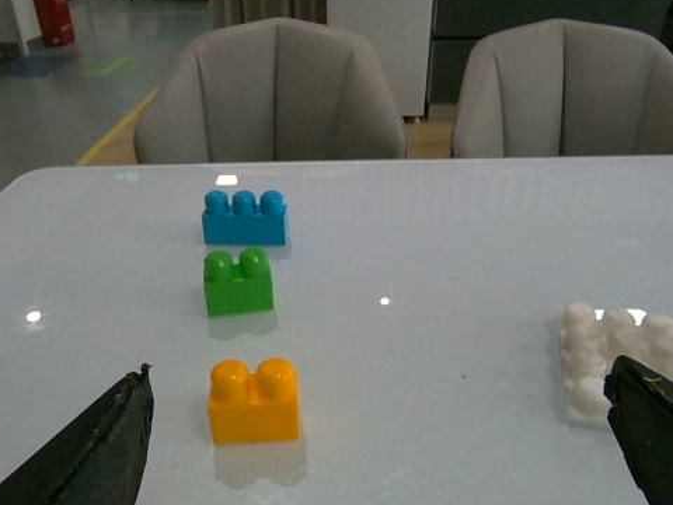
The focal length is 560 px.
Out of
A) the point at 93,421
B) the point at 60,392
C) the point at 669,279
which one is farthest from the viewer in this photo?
the point at 669,279

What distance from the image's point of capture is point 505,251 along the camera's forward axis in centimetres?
64.4

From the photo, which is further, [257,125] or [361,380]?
[257,125]

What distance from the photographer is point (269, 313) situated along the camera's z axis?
53.9 cm

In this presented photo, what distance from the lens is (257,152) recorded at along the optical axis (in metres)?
1.097

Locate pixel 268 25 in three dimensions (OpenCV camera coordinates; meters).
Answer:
(-0.131, -0.435, 1.064)

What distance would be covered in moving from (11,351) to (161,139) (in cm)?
57.5

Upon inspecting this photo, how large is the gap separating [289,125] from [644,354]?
2.562ft

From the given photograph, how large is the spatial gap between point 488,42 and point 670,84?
0.339 meters

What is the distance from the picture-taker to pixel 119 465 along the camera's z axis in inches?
3.34

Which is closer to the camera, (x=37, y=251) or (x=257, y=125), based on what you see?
(x=37, y=251)

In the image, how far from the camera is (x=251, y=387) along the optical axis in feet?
1.261

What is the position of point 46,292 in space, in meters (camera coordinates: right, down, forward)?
(-0.304, 0.042, 0.574)

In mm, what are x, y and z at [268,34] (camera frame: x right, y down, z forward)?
(-130, -417, 1058)

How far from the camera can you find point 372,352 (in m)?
0.491

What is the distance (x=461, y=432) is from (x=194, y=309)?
27.6 centimetres

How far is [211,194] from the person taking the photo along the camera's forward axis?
633 millimetres

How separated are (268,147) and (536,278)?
0.654 metres

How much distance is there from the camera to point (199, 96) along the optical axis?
3.421 ft

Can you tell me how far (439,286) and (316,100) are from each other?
1.899 ft

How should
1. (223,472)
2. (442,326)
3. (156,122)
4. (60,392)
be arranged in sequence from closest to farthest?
(223,472)
(60,392)
(442,326)
(156,122)

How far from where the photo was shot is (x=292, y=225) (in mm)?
700

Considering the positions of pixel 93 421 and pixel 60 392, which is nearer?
pixel 93 421
